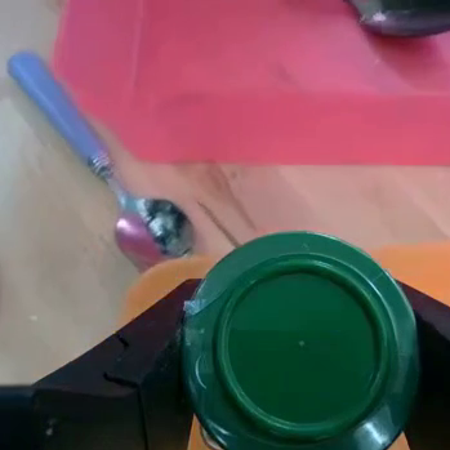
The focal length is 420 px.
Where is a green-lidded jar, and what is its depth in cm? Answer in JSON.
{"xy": [302, 343], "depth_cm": 7.5}
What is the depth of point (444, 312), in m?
0.083
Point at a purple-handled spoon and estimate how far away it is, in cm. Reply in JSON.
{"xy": [152, 227], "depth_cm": 19.0}
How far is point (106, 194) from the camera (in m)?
0.214
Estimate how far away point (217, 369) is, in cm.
7.3
